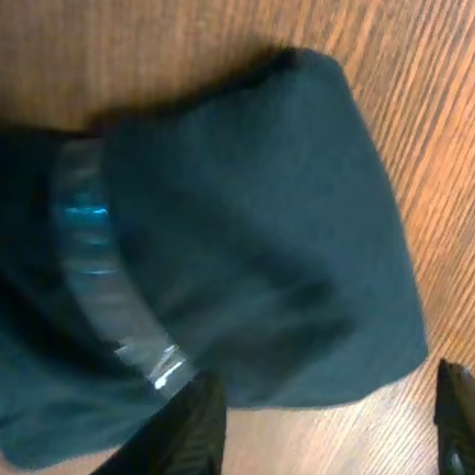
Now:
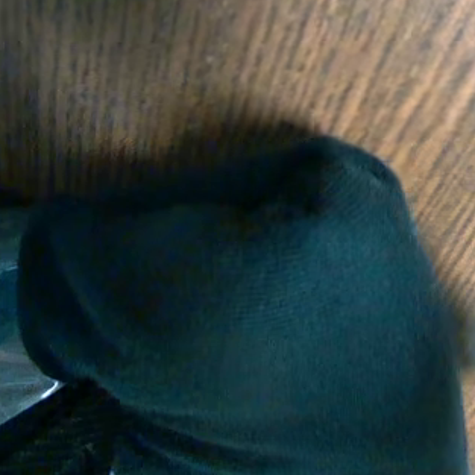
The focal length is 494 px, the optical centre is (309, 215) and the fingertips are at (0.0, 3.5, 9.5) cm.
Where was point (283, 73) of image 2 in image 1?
[249, 28]
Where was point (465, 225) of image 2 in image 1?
[383, 120]
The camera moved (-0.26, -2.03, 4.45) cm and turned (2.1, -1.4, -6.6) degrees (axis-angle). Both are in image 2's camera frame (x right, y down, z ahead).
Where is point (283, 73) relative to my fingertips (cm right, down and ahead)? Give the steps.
In image 1: (249, 28)
Lens distortion: small
With the camera's turn undone = (249, 28) rotated by (-2.1, 1.4, 6.6) degrees = (282, 44)
Shift in y = 44 - 73 = -29 px
Pixels from centre = 44 - 215 = -171 px
Depth = (focal length * move down - pixels from centre * move ahead) / shift = (494 * (-2.03) - (-171) * 4.45) / (-29) = (-1002.82 - (-760.95)) / (-29) = -241.87 / (-29) = 8.3 cm
Right of the camera = (x - centre x) * depth / focal length = (283 - 309) * 8.3 / 494 = -0.4 cm
Down from the camera = (y - centre y) * depth / focal length = (73 - 215) * 8.3 / 494 = -2.4 cm
From the fingertips = (right, down, depth) - fingertips = (-0.4, -2.4, 8.3) - (0.0, 3.5, 9.5) = (-0.4, -5.9, -1.2) cm
Between the fingers? no
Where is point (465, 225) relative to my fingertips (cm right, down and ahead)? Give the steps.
In image 1: (383, 120)
Lens distortion: small
With the camera's turn undone = (383, 120) rotated by (-2.1, 1.4, 6.6) degrees = (404, 148)
Shift in y = 148 - 225 = -77 px
Pixels from centre = 148 - 215 = -67 px
Depth = (focal length * move down - pixels from centre * move ahead) / shift = (494 * (-2.03) - (-67) * 4.45) / (-77) = (-1002.82 - (-298.15)) / (-77) = -704.67 / (-77) = 9.2 cm
Right of the camera = (x - centre x) * depth / focal length = (465 - 309) * 9.2 / 494 = 2.9 cm
Down from the camera = (y - centre y) * depth / focal length = (225 - 215) * 9.2 / 494 = 0.2 cm
From the fingertips = (right, down, depth) - fingertips = (2.9, 0.2, 9.2) - (0.0, 3.5, 9.5) = (2.9, -3.3, -0.3) cm
Between the fingers? no
